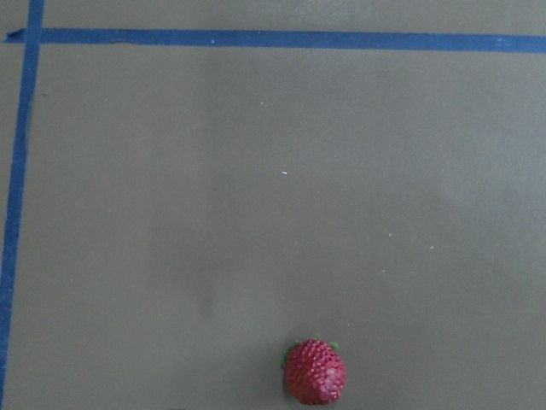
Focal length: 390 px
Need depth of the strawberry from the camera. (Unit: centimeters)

19.1

